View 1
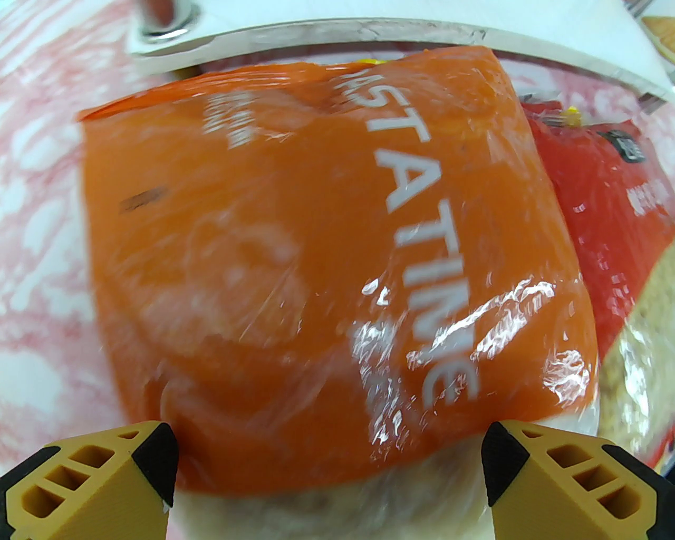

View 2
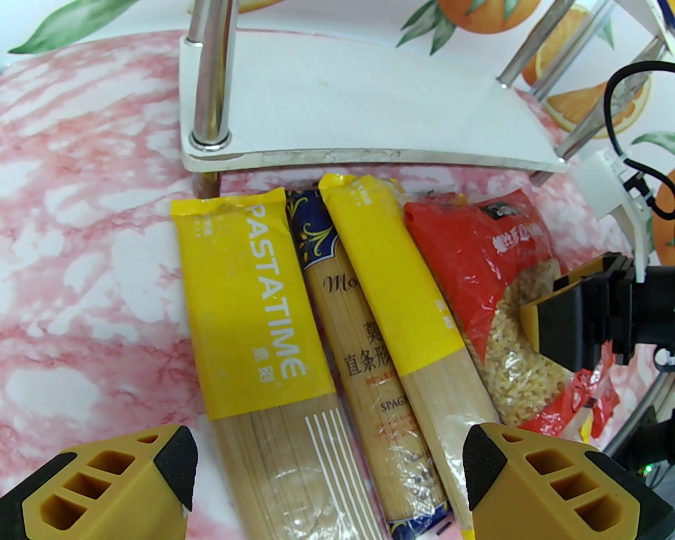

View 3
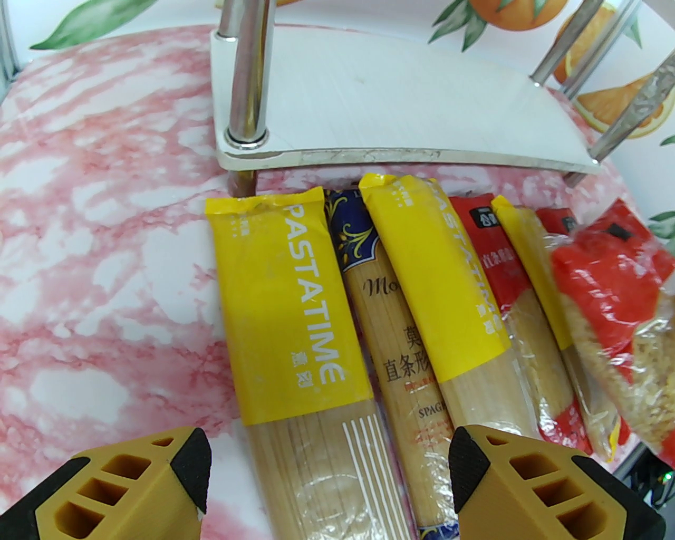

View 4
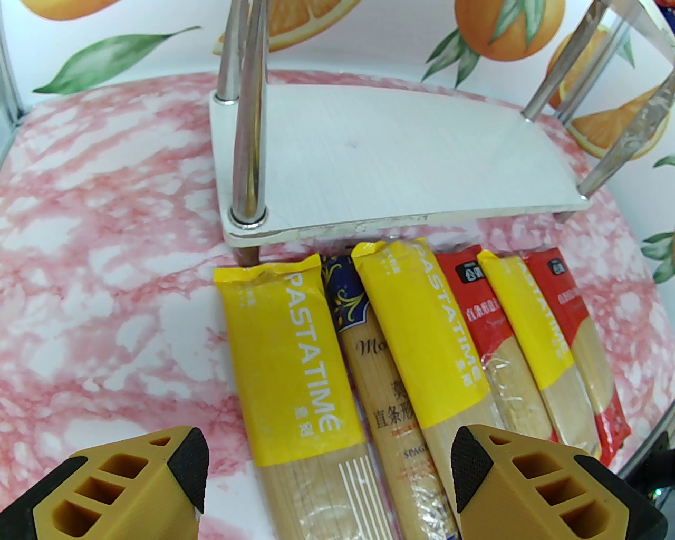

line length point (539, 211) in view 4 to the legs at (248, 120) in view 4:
353 mm
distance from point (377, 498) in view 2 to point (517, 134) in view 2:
426 mm
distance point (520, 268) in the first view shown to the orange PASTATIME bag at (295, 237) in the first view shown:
59 mm
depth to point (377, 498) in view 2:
199 mm
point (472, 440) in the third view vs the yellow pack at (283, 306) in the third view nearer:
point (472, 440) in the third view
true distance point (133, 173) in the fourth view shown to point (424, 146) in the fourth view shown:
317 mm
